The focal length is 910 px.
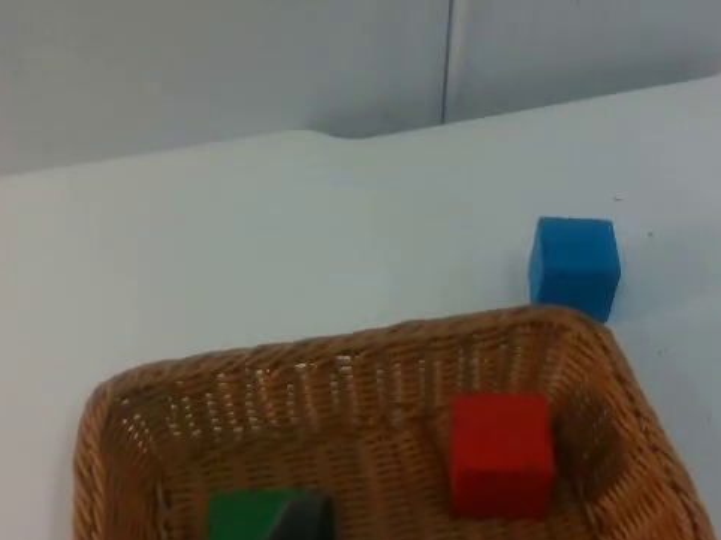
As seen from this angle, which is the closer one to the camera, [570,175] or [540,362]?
[540,362]

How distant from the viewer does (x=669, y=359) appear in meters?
0.59

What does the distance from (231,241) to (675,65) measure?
0.45 m

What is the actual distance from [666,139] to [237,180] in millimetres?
351

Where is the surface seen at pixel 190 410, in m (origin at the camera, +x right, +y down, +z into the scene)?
(-0.094, 0.078, 0.508)

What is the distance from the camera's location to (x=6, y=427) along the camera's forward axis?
0.55 metres

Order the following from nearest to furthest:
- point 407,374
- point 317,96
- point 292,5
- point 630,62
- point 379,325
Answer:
point 407,374
point 379,325
point 292,5
point 317,96
point 630,62

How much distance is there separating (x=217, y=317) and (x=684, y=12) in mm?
494

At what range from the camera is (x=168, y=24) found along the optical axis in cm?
67.3

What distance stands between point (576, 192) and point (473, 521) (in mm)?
313

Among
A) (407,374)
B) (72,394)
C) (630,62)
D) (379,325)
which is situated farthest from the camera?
(630,62)

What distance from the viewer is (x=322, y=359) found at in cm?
50.7

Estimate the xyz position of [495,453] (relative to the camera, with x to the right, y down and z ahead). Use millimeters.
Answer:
(68, 92, 458)

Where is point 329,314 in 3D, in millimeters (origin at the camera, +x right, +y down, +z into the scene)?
(-21, 30, 613)

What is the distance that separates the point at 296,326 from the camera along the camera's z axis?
605mm

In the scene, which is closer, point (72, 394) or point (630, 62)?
point (72, 394)

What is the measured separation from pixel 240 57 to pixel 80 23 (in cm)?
11.9

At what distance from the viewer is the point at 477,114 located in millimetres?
818

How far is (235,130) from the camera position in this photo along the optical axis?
0.75m

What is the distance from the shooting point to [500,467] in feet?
1.49

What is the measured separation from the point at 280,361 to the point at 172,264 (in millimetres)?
178

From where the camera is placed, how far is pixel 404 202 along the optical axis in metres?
0.70

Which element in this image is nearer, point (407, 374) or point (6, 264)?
point (407, 374)
